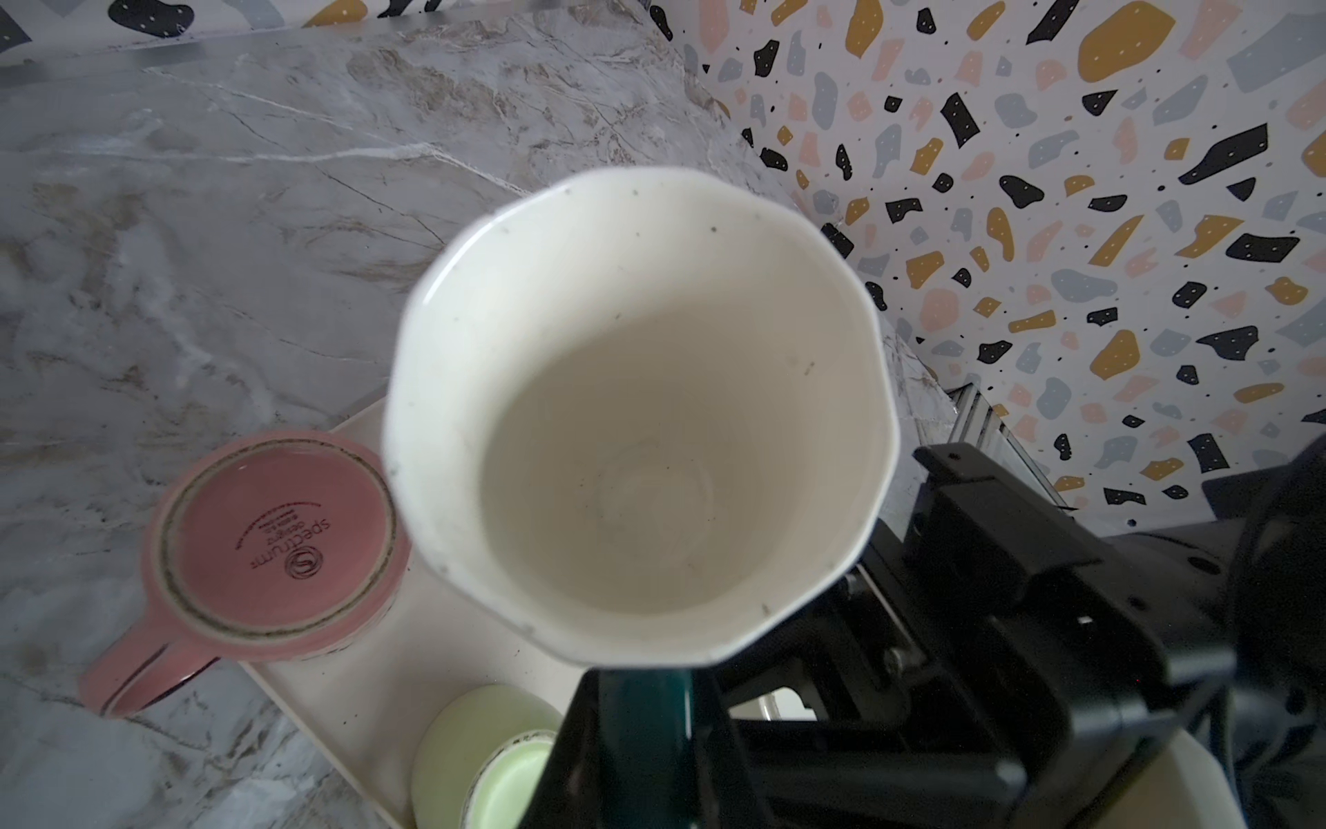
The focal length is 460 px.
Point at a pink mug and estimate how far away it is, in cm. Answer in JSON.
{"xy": [277, 537], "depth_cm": 18.4}
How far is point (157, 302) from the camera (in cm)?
28.6
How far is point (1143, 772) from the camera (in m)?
0.088
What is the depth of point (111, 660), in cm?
17.9
